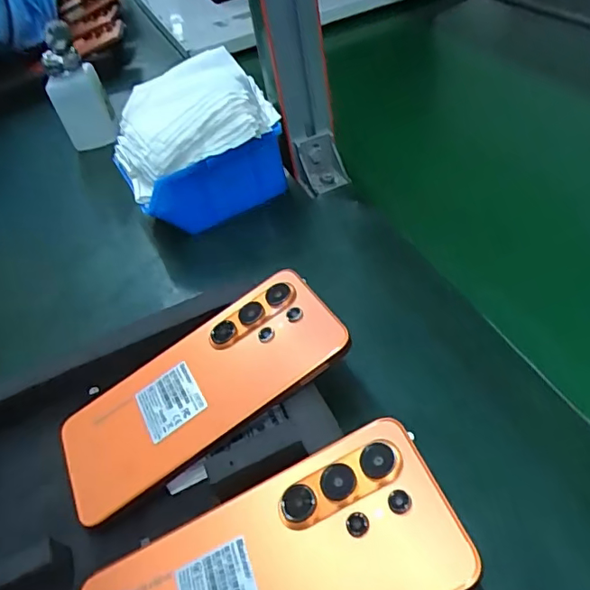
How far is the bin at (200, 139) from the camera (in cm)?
46.2
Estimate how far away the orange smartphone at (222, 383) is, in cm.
30.2
